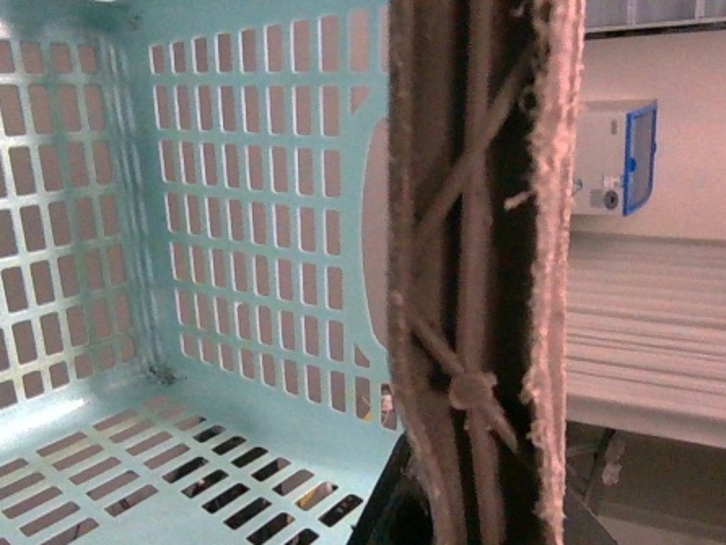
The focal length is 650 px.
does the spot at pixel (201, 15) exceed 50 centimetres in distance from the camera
No.
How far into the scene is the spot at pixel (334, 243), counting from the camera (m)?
0.297 metres.
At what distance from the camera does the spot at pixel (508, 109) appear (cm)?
6.8 centimetres.
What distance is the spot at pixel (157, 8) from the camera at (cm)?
30.7 centimetres.
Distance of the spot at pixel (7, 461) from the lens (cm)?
31.8 centimetres.
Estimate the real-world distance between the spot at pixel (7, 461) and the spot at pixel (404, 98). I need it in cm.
32.5 centimetres.
